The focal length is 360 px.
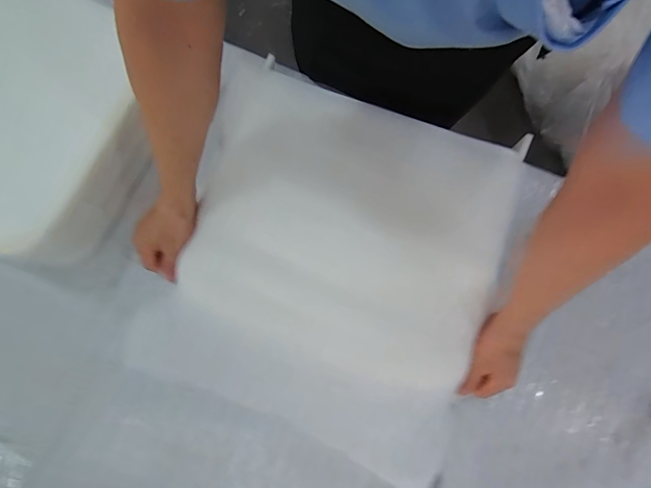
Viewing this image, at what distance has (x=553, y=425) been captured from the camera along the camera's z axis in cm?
55.5

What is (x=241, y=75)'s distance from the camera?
1.928 ft

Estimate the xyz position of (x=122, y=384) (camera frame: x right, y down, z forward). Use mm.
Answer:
(-302, 211, 532)

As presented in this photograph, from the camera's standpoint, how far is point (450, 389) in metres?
0.503

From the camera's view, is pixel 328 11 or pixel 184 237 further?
pixel 328 11

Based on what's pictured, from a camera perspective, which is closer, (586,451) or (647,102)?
(647,102)

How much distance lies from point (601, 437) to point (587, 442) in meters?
0.024

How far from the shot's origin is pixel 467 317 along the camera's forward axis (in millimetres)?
514

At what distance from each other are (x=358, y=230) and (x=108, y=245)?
0.410 meters

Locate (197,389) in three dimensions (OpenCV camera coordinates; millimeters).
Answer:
(-192, 219, 535)

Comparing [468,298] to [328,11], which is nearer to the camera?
[468,298]

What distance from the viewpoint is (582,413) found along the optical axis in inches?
22.02

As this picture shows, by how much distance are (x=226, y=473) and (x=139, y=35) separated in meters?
0.566

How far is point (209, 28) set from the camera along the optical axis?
387mm

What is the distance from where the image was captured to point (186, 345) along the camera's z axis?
54.2 cm

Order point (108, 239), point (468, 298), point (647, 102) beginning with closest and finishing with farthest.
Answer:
1. point (647, 102)
2. point (468, 298)
3. point (108, 239)

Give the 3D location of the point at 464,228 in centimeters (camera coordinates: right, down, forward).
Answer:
(21.0, -2.2, 54.3)

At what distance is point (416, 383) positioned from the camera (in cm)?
50.8

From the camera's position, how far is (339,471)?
20.31 inches

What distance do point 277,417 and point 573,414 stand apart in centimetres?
46.5

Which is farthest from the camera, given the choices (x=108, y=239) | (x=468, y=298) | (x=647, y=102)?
(x=108, y=239)

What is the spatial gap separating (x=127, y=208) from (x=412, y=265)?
481 millimetres

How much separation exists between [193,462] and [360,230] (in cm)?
42.4
